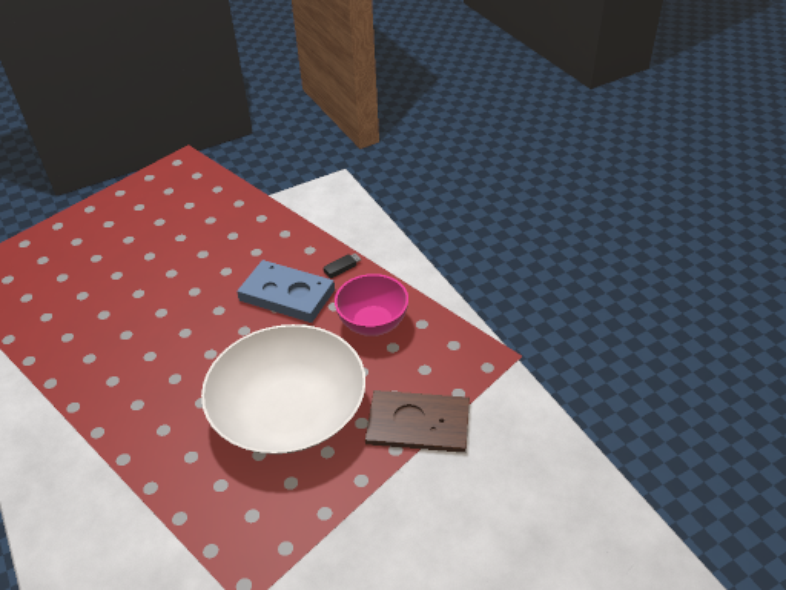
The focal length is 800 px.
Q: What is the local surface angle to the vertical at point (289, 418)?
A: 90°
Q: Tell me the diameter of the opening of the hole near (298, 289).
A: 29 mm
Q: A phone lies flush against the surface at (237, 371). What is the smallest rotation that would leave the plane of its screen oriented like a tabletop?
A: 44°
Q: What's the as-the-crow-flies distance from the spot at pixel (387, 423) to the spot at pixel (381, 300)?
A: 188 mm
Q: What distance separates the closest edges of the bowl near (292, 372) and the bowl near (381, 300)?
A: 26 mm
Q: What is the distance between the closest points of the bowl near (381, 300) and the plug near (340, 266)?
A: 57 mm
